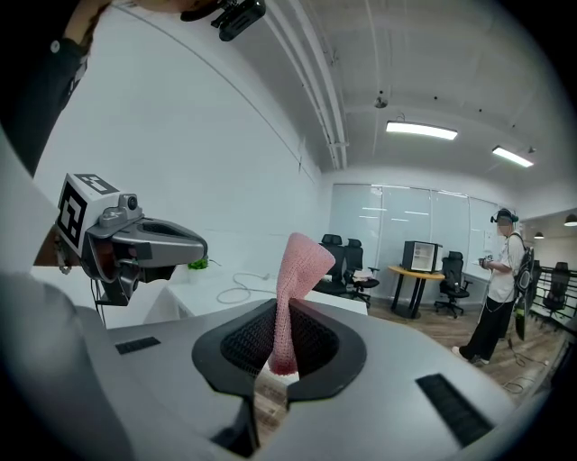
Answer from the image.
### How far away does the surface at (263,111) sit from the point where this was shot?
1.064 m

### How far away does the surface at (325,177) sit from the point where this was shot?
3.073 m

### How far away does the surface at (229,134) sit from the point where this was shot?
0.819 m

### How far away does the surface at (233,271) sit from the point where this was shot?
1.003 m

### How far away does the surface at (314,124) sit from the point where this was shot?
2.245 m

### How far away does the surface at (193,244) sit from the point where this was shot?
0.143 m

